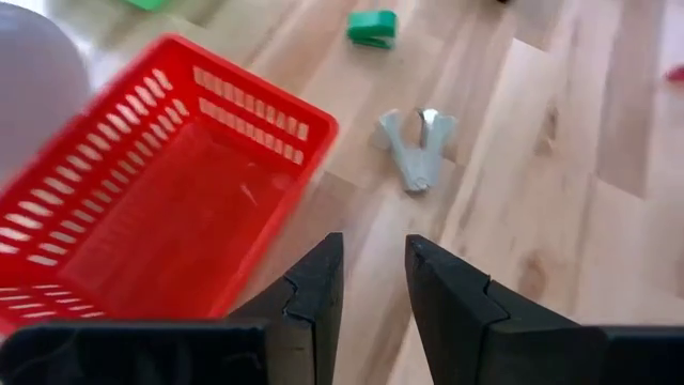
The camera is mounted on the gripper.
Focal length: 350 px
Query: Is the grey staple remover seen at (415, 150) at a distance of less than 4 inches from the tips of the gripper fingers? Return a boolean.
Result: False
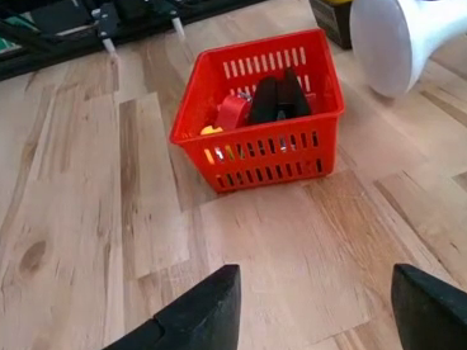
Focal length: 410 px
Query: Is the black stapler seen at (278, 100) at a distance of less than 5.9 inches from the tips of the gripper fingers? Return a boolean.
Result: False
